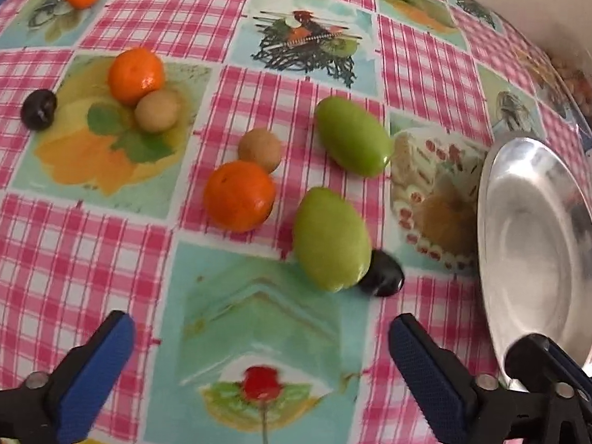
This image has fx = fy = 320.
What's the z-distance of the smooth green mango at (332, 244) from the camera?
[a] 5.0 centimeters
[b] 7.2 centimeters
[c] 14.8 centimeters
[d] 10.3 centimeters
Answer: [c] 14.8 centimeters
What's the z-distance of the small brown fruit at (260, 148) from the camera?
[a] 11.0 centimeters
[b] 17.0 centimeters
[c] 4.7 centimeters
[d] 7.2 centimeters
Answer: [b] 17.0 centimeters
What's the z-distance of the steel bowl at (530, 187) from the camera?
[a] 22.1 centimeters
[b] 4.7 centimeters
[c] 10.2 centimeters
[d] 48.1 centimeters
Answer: [a] 22.1 centimeters
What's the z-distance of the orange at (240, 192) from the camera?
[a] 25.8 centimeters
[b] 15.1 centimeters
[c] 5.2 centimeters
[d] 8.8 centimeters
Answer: [b] 15.1 centimeters
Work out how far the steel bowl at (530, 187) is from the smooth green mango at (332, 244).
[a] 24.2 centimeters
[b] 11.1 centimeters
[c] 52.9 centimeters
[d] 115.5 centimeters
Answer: [a] 24.2 centimeters
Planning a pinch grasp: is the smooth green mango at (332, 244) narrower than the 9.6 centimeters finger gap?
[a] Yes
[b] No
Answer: [a] Yes
